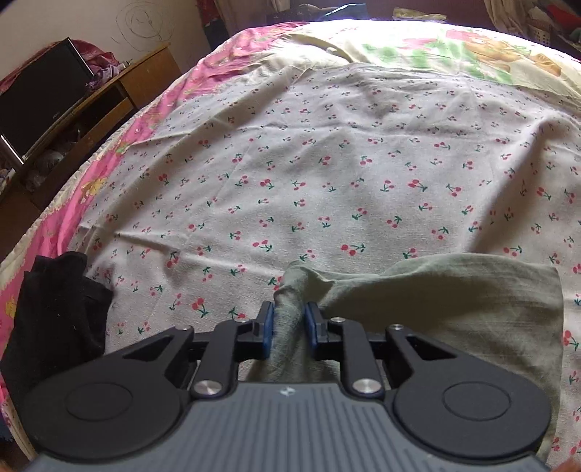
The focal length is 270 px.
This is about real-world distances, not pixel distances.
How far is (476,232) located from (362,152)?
0.508 ft

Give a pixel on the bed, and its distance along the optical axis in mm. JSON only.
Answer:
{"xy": [327, 163], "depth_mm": 282}

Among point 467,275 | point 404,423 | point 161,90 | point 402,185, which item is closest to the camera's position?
point 404,423

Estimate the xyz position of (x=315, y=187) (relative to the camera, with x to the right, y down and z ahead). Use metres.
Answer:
(0.029, -0.057, 0.266)

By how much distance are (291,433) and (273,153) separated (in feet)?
0.999

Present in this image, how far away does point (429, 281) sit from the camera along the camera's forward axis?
0.366ft

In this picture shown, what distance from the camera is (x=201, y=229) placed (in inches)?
10.21

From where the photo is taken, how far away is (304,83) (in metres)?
0.407

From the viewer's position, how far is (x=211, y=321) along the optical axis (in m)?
0.199

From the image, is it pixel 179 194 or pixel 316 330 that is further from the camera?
pixel 179 194

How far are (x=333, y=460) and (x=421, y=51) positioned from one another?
636 mm

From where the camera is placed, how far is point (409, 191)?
0.735 ft

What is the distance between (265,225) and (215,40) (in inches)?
91.73

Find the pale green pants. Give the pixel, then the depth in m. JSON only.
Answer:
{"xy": [454, 301], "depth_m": 0.110}

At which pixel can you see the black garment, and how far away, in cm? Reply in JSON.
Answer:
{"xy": [58, 312], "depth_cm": 20.5}

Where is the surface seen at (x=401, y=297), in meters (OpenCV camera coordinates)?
(0.054, 0.025, 0.116)

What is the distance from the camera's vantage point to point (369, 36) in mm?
541

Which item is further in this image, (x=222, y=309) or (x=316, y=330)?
(x=222, y=309)

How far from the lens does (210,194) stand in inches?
11.36

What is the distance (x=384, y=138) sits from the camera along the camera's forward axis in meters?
0.284
